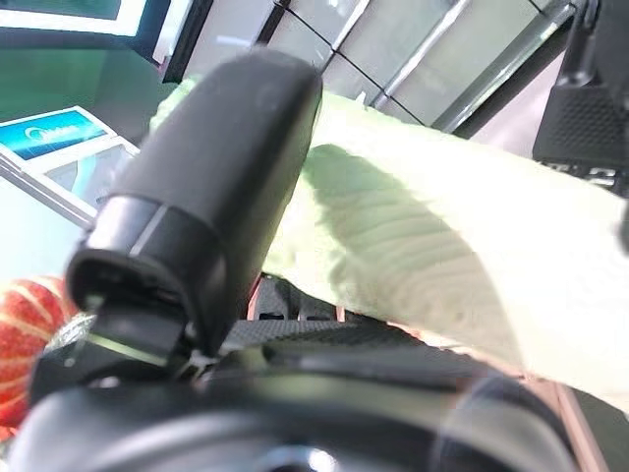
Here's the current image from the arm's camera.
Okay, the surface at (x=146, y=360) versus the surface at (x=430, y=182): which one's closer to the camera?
the surface at (x=146, y=360)
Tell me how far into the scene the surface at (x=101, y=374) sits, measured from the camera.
~53 mm
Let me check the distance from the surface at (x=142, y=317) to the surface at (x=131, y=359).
~7 mm
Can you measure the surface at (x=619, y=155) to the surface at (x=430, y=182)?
~122 mm
